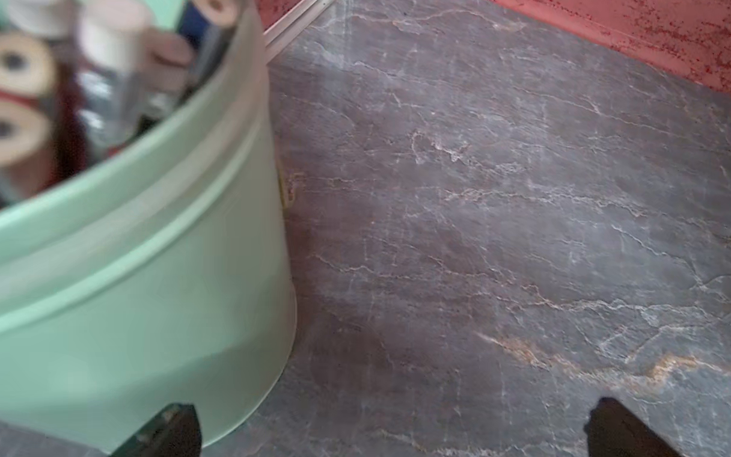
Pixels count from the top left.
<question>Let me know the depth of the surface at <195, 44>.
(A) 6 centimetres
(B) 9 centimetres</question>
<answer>(A) 6 centimetres</answer>
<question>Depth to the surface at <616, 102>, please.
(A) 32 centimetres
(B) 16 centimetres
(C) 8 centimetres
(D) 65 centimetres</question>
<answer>(A) 32 centimetres</answer>
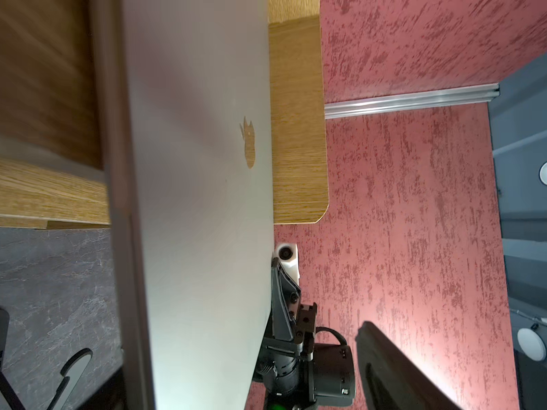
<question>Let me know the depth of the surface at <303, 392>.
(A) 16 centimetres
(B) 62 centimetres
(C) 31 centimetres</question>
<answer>(C) 31 centimetres</answer>
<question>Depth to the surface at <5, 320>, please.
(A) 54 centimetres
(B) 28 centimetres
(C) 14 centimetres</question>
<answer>(B) 28 centimetres</answer>
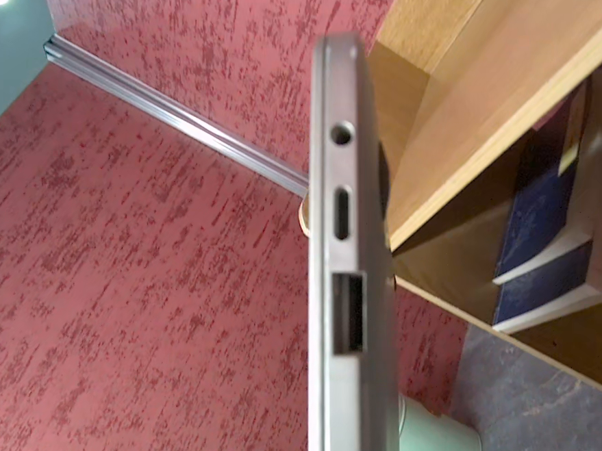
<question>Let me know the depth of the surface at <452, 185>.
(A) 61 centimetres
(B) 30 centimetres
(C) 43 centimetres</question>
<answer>(B) 30 centimetres</answer>
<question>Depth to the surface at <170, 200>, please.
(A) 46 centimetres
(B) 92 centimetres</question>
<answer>(B) 92 centimetres</answer>
